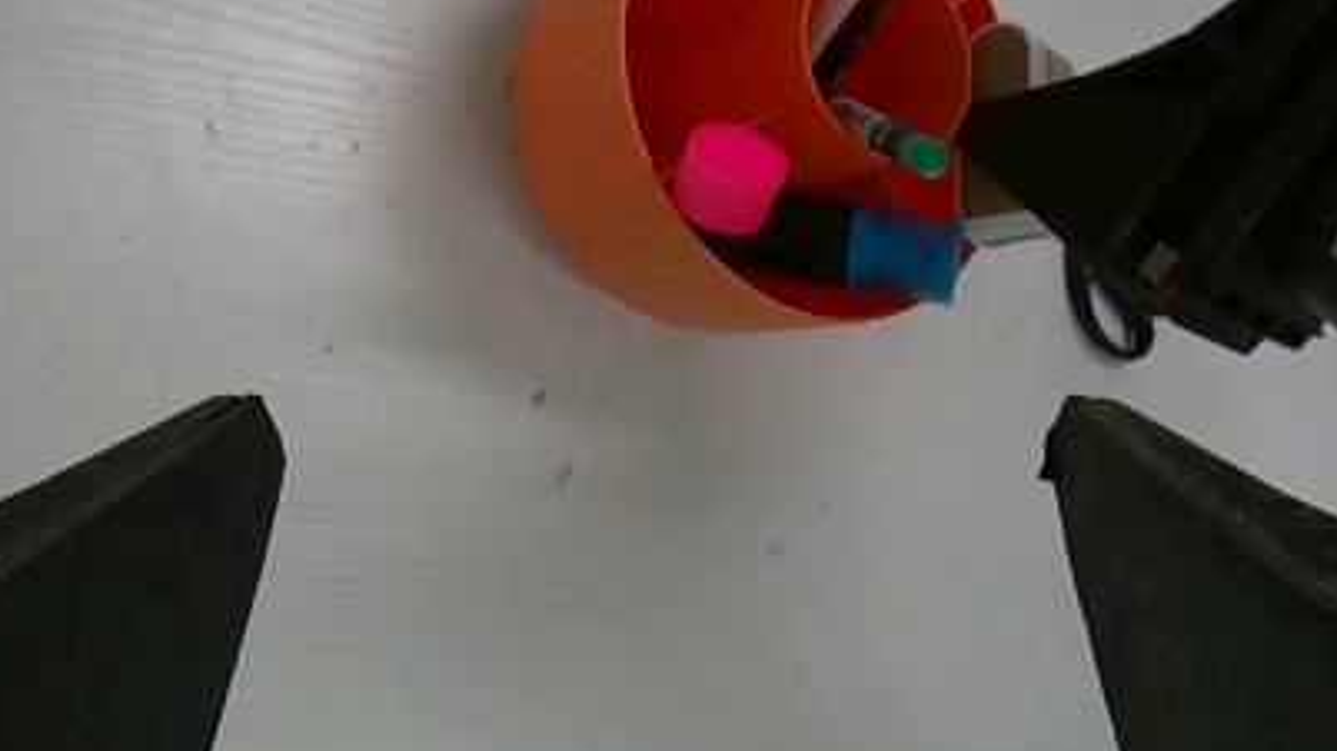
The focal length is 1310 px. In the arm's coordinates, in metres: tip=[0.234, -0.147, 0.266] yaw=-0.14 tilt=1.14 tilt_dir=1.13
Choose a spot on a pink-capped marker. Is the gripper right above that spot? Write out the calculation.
Pink-capped marker: at (730, 177)
Where the gripper would land: (191, 465)
Offset right in the image: about 0.094 m
Offset up in the image: about 0.068 m
Image right, in the arm's axes = (cos(yaw), sin(yaw)) = (cos(-0.14), sin(-0.14)) = (0.990, -0.140)
Image up, in the arm's axes = (-sin(yaw), cos(yaw)) = (0.140, 0.990)
Move = offset right * image right + offset up * image up = 0.094 * (0.990, -0.140) + 0.068 * (0.140, 0.990) = (0.103, 0.054) m
New position = tip + move = (0.234, -0.147) + (0.103, 0.054) = (0.337, -0.093) m
Distance to move = sqrt(0.103^2 + 0.054^2) = 0.116 m
Lined up (within 0.02 m)? 0.116 >= 0.02, so no
